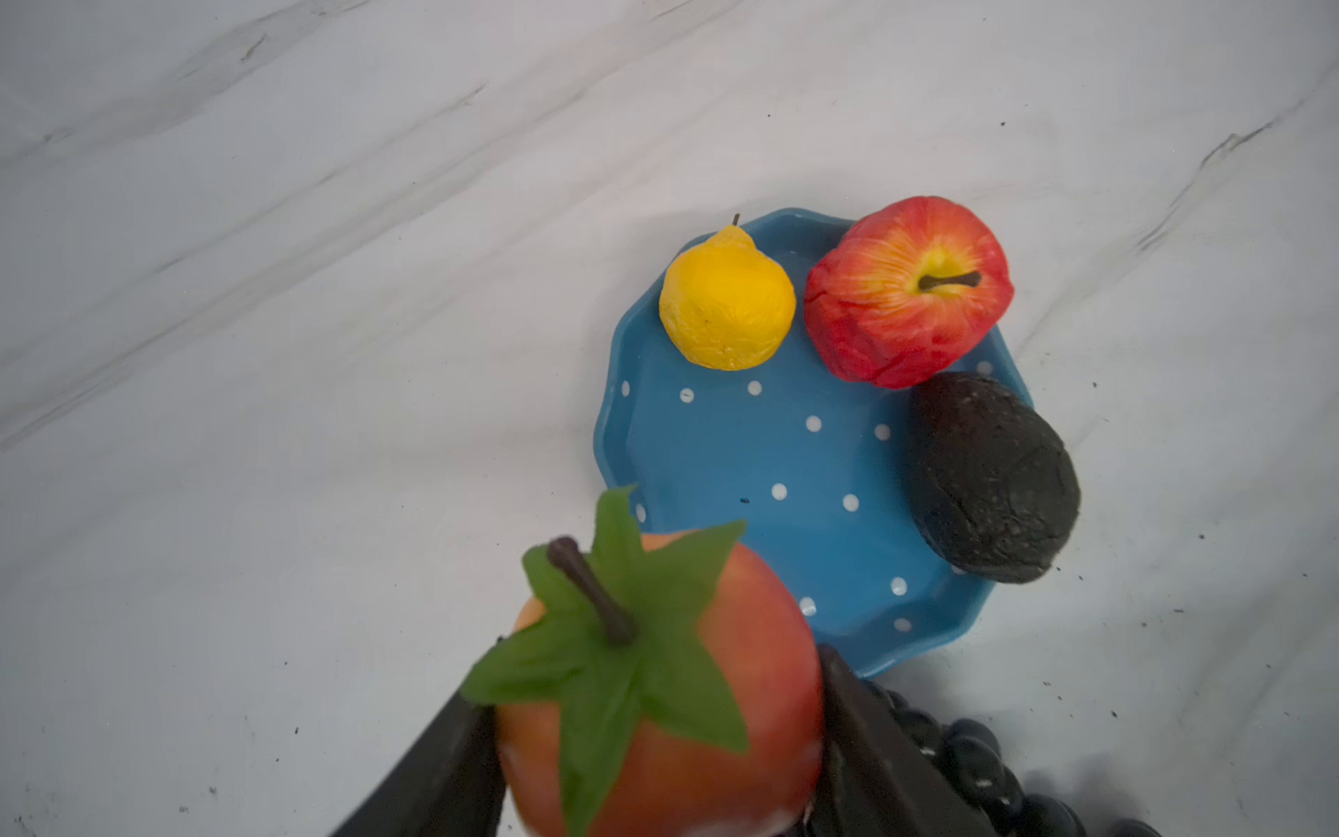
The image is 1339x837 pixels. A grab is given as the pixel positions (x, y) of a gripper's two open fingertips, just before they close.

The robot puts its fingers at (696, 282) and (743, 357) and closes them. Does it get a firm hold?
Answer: No

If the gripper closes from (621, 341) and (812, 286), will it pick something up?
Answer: No

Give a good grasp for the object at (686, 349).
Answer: [[695, 218], [755, 416]]

